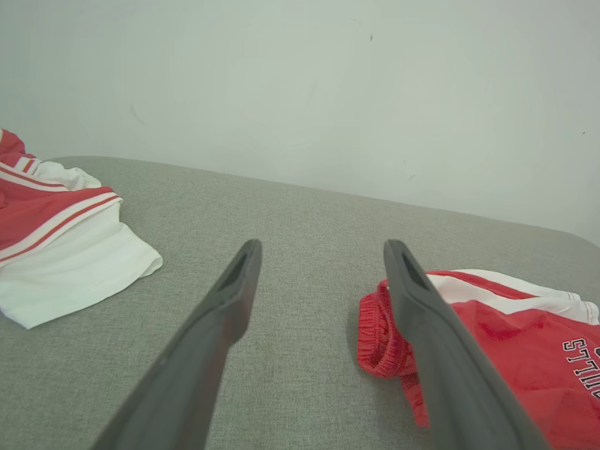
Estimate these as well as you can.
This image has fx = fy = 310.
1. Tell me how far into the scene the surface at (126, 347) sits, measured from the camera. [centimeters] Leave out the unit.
21.3
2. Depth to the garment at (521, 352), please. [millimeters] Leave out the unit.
259
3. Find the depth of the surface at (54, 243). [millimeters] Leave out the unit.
259
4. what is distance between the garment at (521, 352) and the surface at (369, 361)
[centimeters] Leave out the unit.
14.7
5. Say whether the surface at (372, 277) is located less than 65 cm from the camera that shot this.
Yes
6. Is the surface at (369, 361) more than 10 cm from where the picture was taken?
Yes
